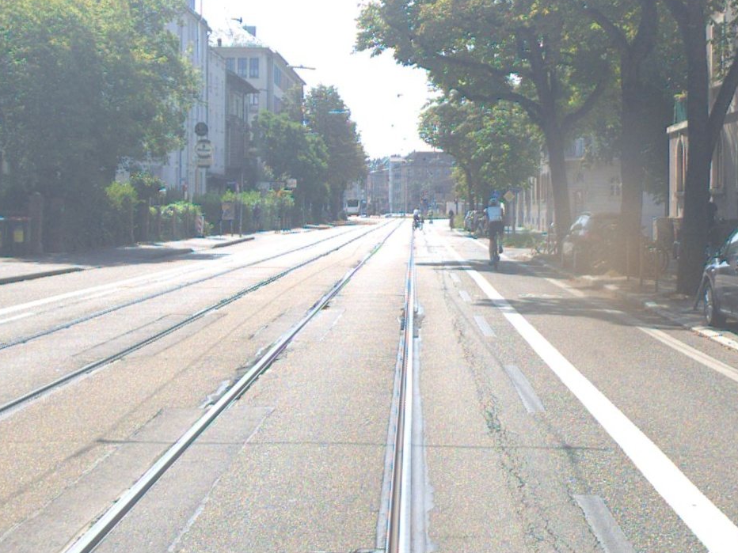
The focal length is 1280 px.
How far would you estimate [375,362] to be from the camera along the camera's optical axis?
1292 centimetres

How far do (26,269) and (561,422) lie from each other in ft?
84.6

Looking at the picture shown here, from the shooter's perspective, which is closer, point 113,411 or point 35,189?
point 113,411

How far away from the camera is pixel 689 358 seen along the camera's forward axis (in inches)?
543

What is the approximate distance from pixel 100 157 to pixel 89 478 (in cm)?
3716

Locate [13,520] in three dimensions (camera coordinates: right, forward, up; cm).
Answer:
(-175, 654, -114)

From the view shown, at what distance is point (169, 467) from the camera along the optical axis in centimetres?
784

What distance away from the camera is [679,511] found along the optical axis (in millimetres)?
6561

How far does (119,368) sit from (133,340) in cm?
300

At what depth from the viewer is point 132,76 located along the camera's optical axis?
4284cm

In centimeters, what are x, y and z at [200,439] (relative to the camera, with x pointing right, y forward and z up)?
(-111, 870, -103)

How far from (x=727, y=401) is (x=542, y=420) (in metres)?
2.11

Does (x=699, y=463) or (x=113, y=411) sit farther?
(x=113, y=411)

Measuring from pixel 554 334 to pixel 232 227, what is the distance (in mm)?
56909

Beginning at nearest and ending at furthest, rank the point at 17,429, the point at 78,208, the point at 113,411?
the point at 17,429
the point at 113,411
the point at 78,208

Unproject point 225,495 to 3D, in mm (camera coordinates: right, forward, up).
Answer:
(-764, 6986, -1116)

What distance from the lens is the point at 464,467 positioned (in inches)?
306

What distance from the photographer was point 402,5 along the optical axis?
39480 millimetres

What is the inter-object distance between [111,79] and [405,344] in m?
30.6

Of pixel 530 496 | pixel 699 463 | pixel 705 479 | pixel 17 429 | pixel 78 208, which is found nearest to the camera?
pixel 530 496

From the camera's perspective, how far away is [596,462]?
7.88m

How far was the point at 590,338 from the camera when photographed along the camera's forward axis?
15.6 metres
